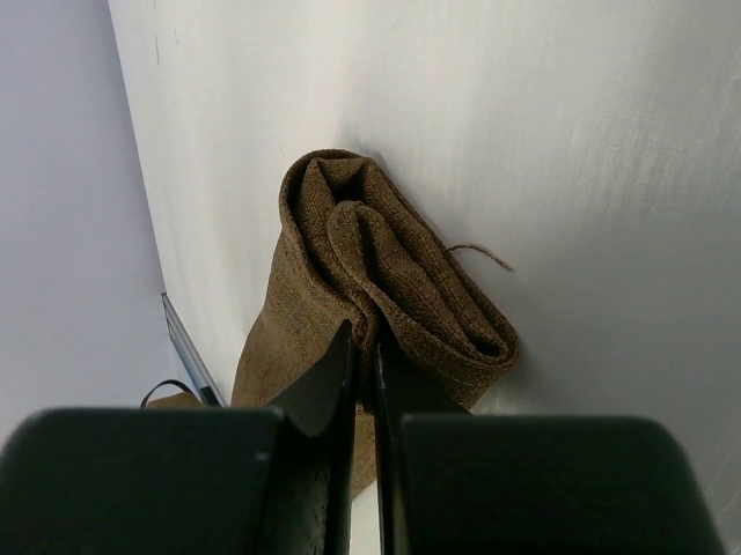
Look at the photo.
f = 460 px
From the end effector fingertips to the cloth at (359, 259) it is 1.3 inches.
